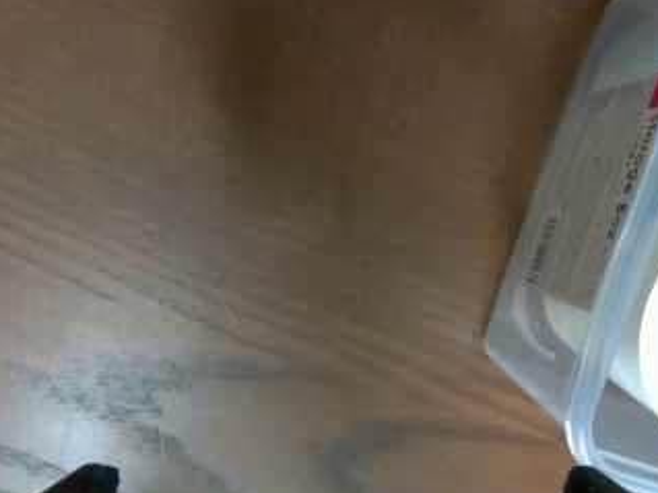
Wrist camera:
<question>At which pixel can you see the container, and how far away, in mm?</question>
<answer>(572, 285), 218 millimetres</answer>
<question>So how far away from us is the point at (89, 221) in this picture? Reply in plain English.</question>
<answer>The range from the camera to the point at (89, 221) is 254 millimetres.</answer>
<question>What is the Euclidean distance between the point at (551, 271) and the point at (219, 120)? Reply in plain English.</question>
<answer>Going straight from the point at (551, 271) to the point at (219, 120) covers 136 millimetres.</answer>
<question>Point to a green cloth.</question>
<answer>I can't tell, because I don't see any green cloth.</answer>
